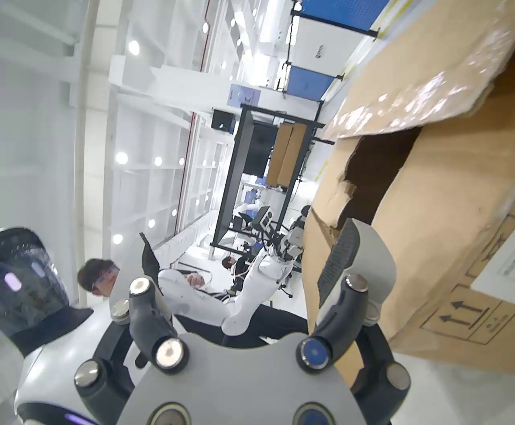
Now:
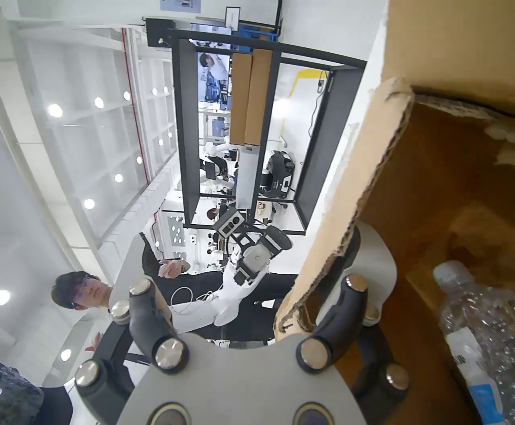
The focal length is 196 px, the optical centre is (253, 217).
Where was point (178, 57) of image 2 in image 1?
[243, 123]
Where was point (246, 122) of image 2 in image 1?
[279, 170]
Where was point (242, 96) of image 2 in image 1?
[280, 152]
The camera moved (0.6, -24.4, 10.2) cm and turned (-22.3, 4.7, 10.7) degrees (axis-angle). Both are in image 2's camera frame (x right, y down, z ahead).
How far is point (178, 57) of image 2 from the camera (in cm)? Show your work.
Same point in image 1: (243, 123)
Lens distortion: too large to triangulate
Depth ≈ 57.6 cm
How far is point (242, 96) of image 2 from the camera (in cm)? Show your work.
Same point in image 1: (280, 152)
Lens distortion: too large to triangulate
Depth ≈ 65.6 cm
